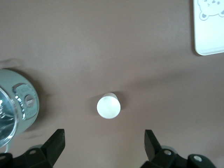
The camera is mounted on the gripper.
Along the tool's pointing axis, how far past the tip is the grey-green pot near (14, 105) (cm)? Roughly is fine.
23
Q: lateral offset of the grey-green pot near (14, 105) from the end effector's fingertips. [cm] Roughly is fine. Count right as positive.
-28
